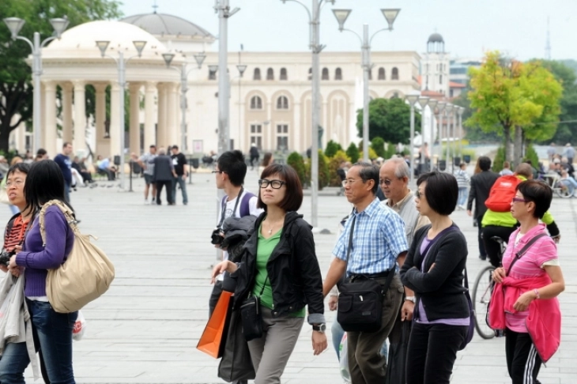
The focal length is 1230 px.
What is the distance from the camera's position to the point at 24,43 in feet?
209

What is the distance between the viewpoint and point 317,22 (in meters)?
25.6

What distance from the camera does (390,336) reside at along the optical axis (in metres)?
6.63

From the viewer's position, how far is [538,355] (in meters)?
6.55

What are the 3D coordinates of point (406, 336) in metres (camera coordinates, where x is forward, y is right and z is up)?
(6.59, 0.63, -0.78)

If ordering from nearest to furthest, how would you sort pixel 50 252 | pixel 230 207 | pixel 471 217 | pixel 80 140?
pixel 50 252
pixel 230 207
pixel 471 217
pixel 80 140

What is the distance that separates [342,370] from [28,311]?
5.73ft

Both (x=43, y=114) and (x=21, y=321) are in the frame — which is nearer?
(x=21, y=321)

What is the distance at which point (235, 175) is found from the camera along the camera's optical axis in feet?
26.6

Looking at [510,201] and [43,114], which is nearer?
[510,201]

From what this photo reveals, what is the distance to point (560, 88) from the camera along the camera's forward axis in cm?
7650

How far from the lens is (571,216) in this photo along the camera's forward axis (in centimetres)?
2905

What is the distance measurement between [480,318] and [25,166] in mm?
5484

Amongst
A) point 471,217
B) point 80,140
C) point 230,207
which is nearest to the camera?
point 230,207

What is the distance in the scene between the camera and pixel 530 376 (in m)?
6.52

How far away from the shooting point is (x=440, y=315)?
620 centimetres

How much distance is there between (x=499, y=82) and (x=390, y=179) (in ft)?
194

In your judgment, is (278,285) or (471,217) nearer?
(278,285)

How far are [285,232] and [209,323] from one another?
28.1 inches

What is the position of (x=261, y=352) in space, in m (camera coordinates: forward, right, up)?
(6.47, -0.14, -0.84)

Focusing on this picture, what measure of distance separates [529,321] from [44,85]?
6087 centimetres

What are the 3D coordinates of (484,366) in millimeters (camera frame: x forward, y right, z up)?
(9023, 1440, -1278)

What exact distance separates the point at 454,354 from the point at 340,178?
3403 cm
